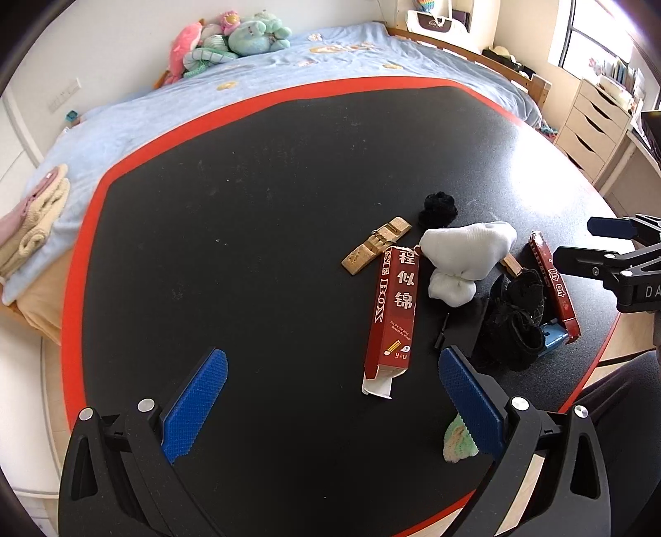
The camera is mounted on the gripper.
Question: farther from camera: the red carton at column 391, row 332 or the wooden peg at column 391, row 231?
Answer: wooden peg

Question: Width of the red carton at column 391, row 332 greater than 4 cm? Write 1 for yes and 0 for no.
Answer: 0

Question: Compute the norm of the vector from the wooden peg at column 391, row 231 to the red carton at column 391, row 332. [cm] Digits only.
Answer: 7.3

